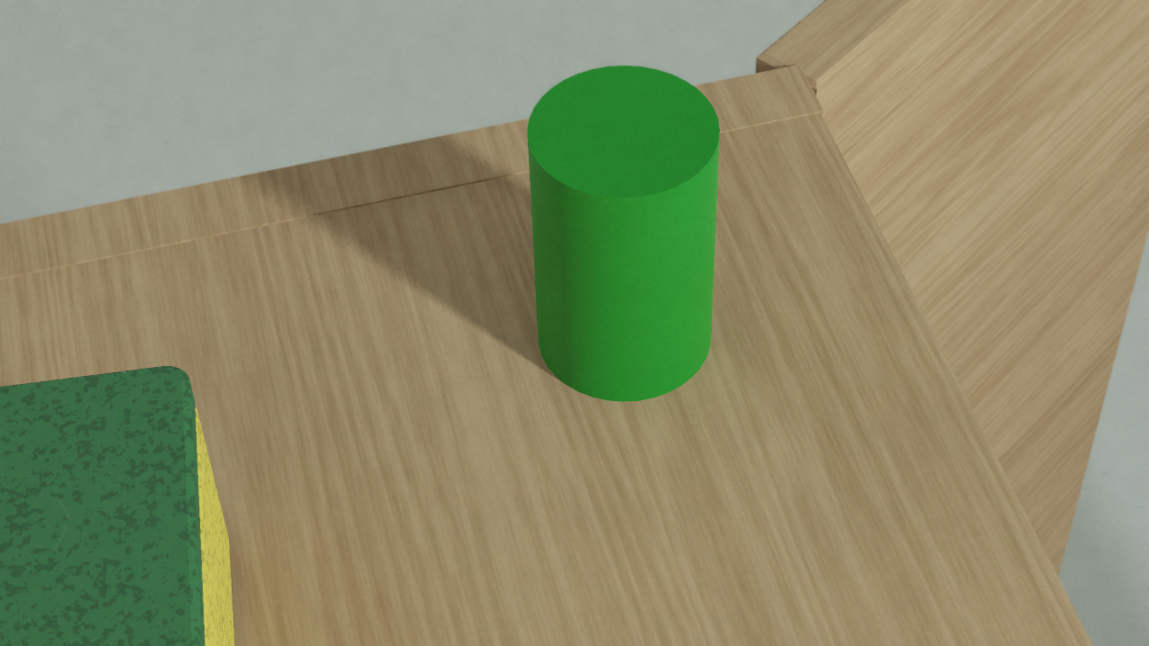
1. The spot at pixel [640, 525] nearer to the lens than the spot at pixel [179, 71]?
[A] Yes
[B] No
[A]
2. What's the distance to the cylinder at [624, 230] from the camera position?
[A] 18 cm
[B] 52 cm
[C] 31 cm
[D] 11 cm
[C]
3. distance camera the spot at pixel [1071, 545]
[A] 54 cm
[B] 179 cm
[C] 99 cm
[D] 30 cm
[B]
4. Camera distance of the spot at pixel [447, 465]?
[A] 33 cm
[B] 22 cm
[C] 71 cm
[D] 48 cm
[A]
5. Is the spot at pixel [656, 197] more than 73 cm from where the picture was taken?
[A] Yes
[B] No
[B]
6. Is the spot at pixel [1126, 336] farther from the camera than the spot at pixel [928, 277]?
[A] No
[B] Yes
[B]
